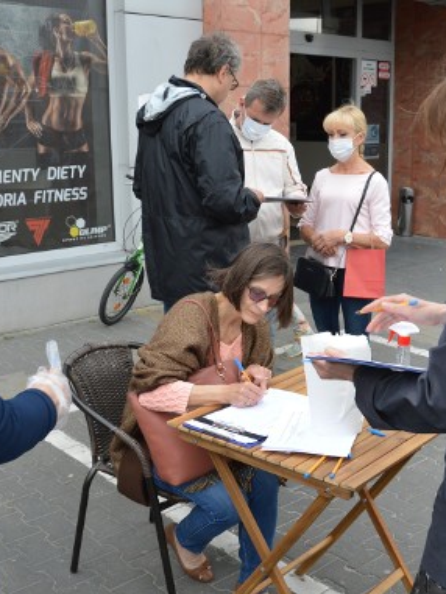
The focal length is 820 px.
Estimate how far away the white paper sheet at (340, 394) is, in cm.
242.2
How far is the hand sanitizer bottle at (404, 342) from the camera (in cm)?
259.2
